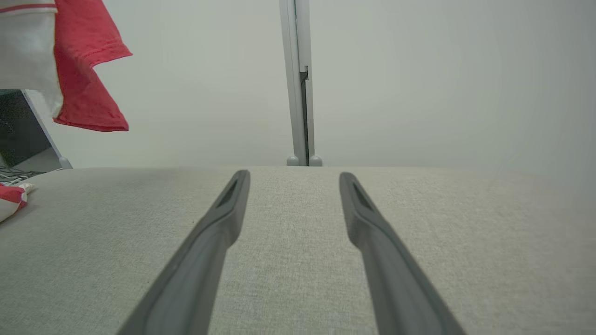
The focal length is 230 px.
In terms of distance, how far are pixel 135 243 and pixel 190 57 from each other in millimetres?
530

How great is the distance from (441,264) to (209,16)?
67.4cm

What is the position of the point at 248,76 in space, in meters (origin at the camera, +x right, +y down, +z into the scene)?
(-0.126, -0.239, 0.609)

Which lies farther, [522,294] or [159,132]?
[159,132]

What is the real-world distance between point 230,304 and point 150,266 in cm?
10.1

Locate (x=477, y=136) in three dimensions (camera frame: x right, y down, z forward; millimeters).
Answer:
(470, -76, 578)

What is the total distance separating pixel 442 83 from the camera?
53.6 centimetres

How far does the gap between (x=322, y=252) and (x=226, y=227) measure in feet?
0.560

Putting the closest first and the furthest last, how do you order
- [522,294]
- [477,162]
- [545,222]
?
[522,294]
[545,222]
[477,162]

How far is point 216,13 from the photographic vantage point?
0.548m

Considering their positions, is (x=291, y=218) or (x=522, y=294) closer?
(x=522, y=294)

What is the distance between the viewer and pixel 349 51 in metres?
0.540

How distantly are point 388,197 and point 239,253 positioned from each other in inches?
7.84

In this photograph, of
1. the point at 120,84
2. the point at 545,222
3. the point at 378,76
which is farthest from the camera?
the point at 120,84

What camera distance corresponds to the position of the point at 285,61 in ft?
1.896

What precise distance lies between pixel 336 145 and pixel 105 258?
1.827ft

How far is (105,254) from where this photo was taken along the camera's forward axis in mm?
244

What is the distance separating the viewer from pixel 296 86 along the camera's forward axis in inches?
23.82

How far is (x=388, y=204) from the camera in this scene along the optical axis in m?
0.288

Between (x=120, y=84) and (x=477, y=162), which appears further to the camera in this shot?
(x=120, y=84)

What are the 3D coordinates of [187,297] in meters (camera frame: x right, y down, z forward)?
(-0.027, 0.033, 0.055)

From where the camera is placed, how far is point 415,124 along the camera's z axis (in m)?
0.593

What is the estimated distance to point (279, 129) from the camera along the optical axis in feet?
2.188
